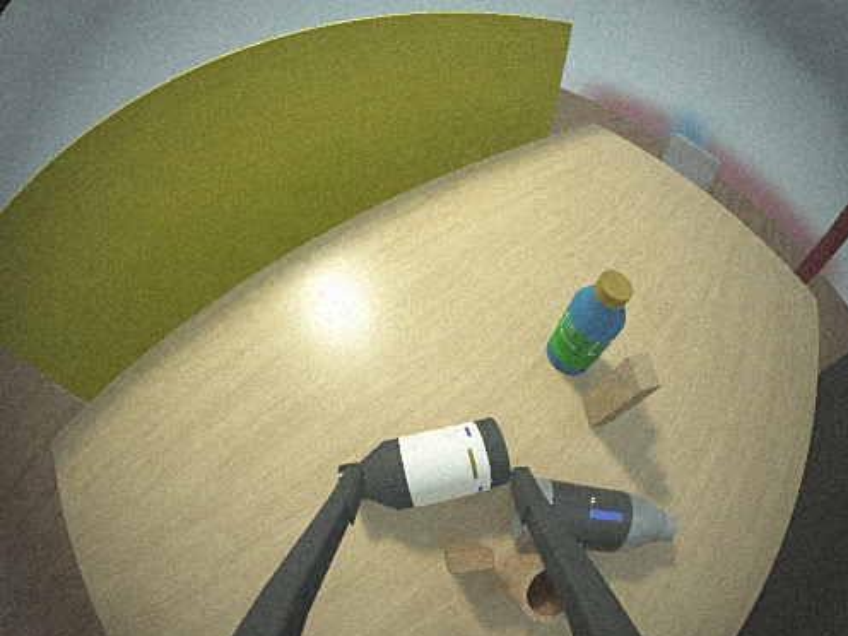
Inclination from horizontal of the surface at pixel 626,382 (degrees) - 89 degrees
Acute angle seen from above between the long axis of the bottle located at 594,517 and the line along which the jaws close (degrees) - 16 degrees
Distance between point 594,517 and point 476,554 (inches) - 4 inches
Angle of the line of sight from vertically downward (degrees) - 34 degrees
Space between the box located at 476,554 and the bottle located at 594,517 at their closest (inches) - 1 inch
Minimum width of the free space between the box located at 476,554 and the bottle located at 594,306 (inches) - 7 inches
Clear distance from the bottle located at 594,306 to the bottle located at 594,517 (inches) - 4 inches
